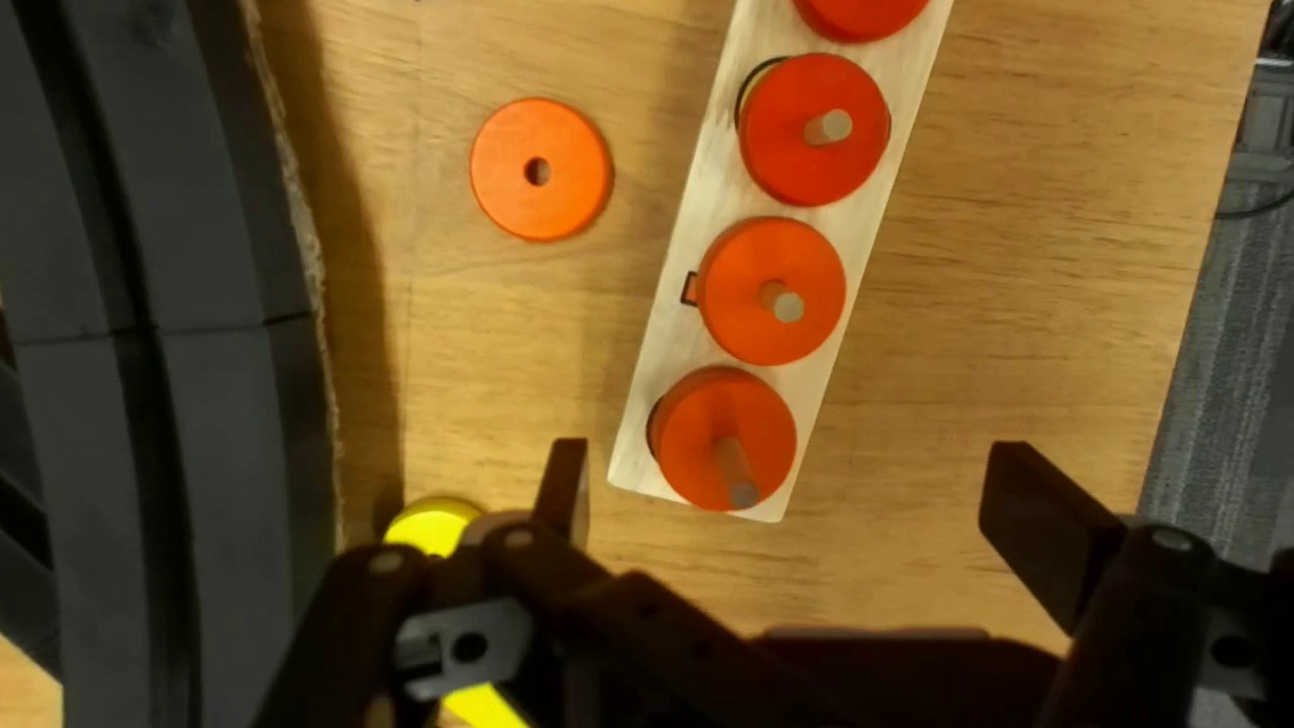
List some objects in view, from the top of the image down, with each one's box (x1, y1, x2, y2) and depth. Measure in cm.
- wooden peg board: [609, 0, 952, 522]; 20.3 cm
- black curved plastic track: [0, 0, 334, 727]; 17.1 cm
- orange wooden disc: [739, 54, 891, 206]; 18.7 cm
- orange wooden disc: [470, 98, 612, 242]; 20.6 cm
- orange wooden disc: [697, 217, 846, 366]; 18.6 cm
- orange wooden disc: [648, 367, 798, 511]; 19.3 cm
- yellow disc: [383, 497, 528, 728]; 22.0 cm

